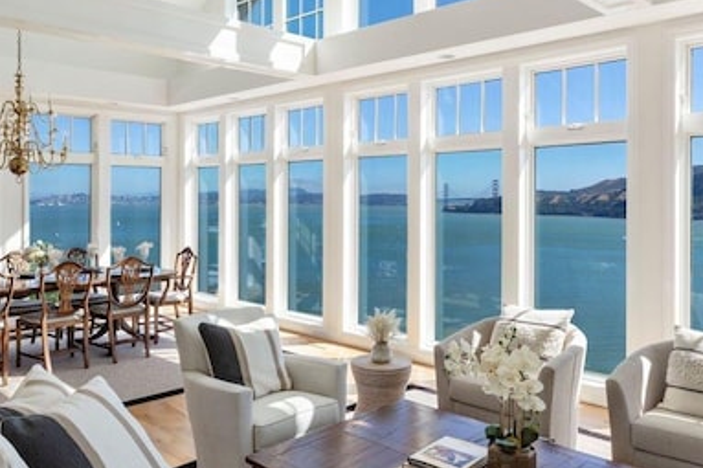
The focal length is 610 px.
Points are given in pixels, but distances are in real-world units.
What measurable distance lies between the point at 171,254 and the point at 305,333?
308cm

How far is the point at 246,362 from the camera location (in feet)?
11.6

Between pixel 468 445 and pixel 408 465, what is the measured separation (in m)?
0.34

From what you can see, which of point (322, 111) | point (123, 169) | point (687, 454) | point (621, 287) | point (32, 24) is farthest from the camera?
point (123, 169)

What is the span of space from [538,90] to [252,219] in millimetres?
4314

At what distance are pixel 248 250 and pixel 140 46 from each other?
399 cm

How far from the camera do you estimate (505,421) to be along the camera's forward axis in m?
2.48

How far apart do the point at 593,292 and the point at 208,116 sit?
5.84 metres

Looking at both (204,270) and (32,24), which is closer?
(32,24)

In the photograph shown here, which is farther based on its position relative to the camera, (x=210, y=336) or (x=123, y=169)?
(x=123, y=169)

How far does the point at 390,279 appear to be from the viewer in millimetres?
6601

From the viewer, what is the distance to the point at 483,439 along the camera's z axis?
9.62 feet

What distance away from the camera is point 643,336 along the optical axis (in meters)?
4.66

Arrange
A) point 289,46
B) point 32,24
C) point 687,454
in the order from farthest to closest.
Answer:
point 289,46 → point 32,24 → point 687,454

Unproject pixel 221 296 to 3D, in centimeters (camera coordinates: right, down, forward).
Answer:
(-183, 86, 862)

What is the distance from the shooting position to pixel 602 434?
4263 millimetres

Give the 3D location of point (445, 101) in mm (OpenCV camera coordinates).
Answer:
(906, -1294, 5930)

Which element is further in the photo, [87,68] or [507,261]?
[87,68]

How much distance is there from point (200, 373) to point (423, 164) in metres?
3.32

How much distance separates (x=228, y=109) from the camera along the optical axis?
828 cm

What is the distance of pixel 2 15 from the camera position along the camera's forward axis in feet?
12.6

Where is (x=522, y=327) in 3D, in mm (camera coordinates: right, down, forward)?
(1138, 619, 4180)

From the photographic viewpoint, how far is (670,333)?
4.52 meters
